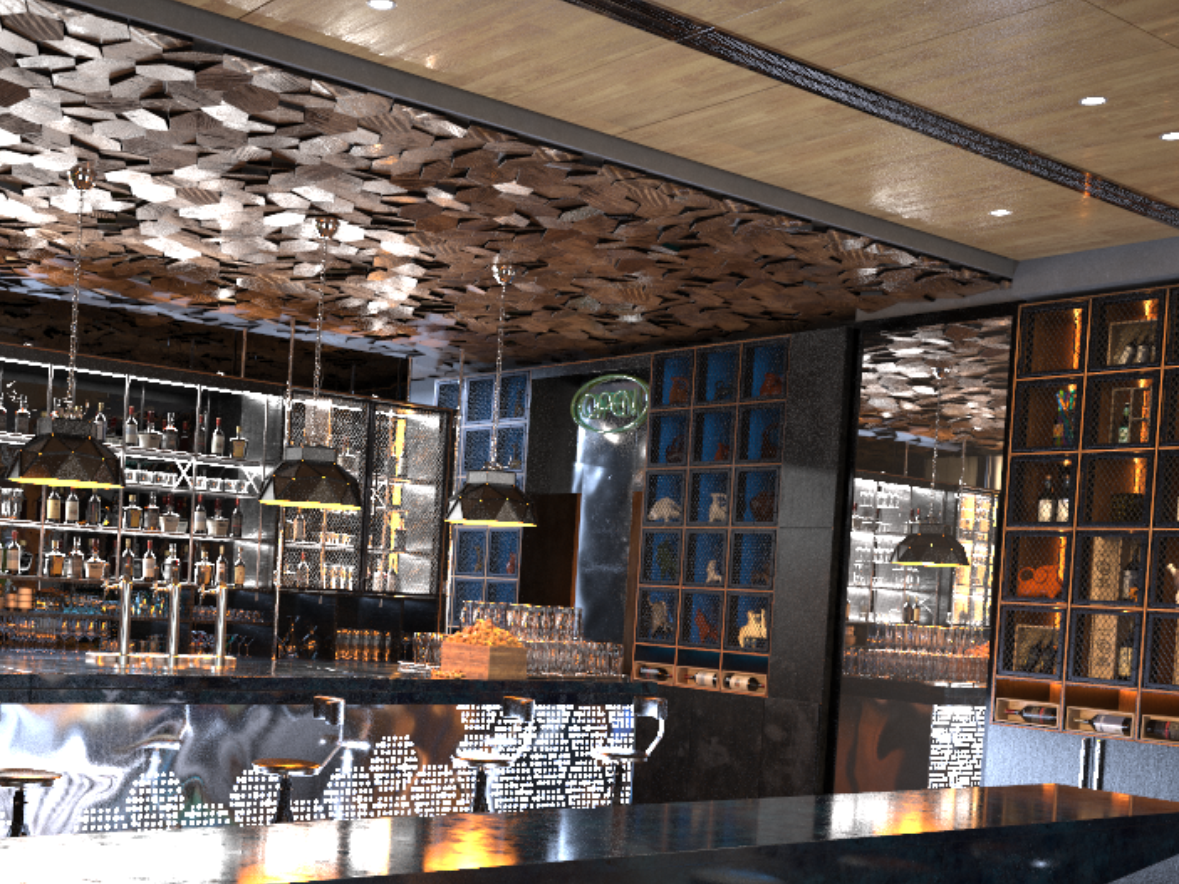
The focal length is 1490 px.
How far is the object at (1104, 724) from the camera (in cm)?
825.6
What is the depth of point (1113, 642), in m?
8.286
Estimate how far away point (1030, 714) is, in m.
8.546
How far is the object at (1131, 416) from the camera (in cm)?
829.8
